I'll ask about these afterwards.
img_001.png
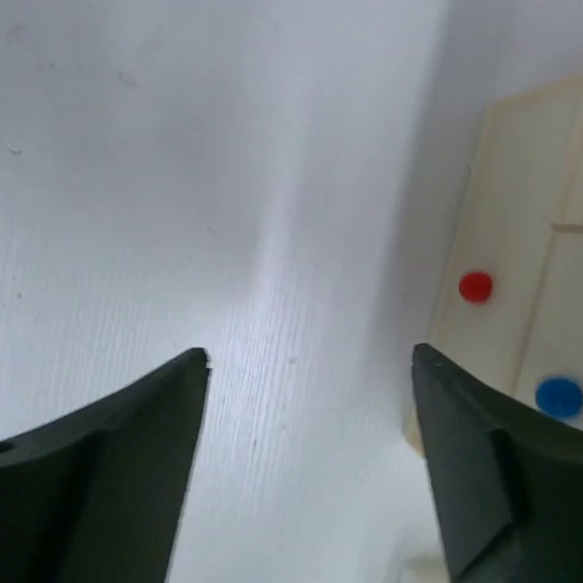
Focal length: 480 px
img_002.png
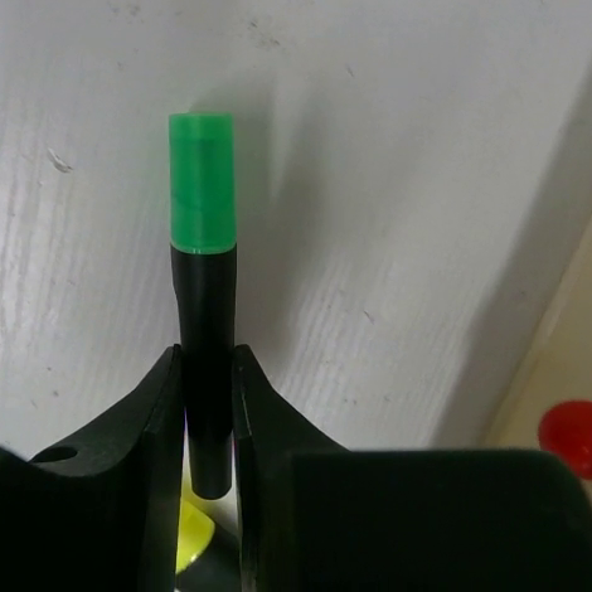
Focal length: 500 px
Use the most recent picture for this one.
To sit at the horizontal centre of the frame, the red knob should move left.
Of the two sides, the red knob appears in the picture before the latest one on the right.
